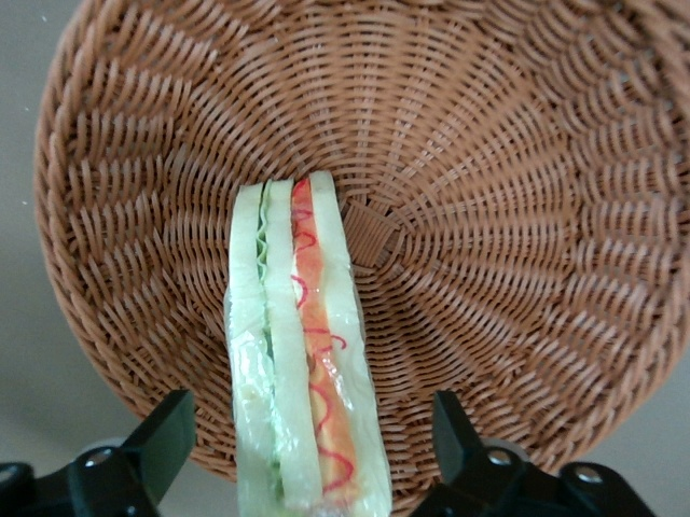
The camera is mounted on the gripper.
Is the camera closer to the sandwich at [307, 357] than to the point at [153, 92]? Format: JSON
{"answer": true}
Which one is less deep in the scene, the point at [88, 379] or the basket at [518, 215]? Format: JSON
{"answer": "basket at [518, 215]"}
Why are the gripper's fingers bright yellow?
They're black, not yellow.
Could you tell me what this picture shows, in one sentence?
A wrapped sandwich with white bread, a green layer and an orange filling with red sauce sits at a round woven brown basket, with two black gripper fingers at the bottom of the view.
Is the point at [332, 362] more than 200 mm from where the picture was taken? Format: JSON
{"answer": false}
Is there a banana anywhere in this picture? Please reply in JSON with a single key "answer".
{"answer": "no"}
